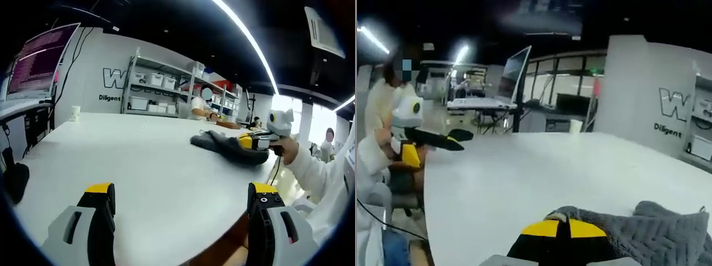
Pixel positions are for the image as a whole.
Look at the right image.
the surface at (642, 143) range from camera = 2.2 meters.
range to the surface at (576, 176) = 0.4 meters.
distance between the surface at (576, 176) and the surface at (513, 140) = 0.3 meters.
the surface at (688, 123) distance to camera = 1.5 meters.
